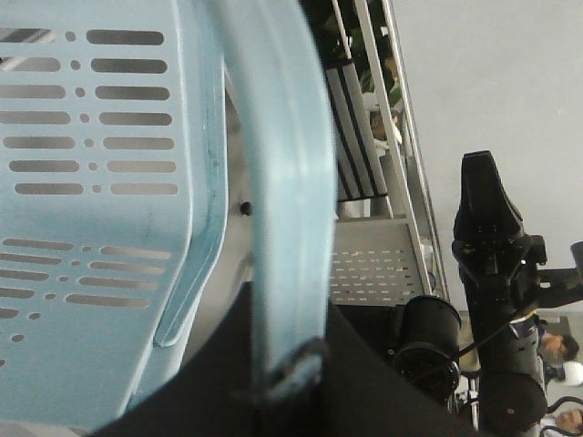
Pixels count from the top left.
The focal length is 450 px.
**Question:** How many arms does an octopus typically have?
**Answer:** An octopus typically has eight arms.

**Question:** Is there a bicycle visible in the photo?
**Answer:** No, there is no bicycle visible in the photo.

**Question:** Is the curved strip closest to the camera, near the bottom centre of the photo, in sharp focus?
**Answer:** The curved strip near the bottom centre is blurred rather than in sharp focus.

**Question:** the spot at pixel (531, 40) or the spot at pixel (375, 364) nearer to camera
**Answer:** spot at pixel (375, 364)

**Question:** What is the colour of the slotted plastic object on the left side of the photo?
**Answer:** The slotted plastic object is light blue.

